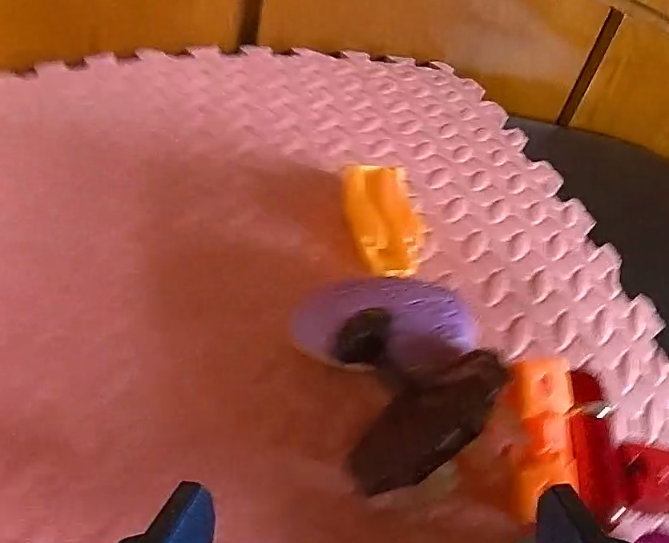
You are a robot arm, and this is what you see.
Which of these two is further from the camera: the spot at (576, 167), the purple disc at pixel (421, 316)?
The spot at (576, 167), I'd say.
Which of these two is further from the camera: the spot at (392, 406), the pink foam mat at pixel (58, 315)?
The pink foam mat at pixel (58, 315), I'd say.
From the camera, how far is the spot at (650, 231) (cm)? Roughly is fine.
39 cm or so.
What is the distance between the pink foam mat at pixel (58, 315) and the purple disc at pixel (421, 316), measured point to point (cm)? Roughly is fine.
Just about 16 cm.
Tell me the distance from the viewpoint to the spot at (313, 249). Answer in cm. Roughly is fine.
Estimated at 25 cm.
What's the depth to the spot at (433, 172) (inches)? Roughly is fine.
Roughly 12 in from the viewpoint.
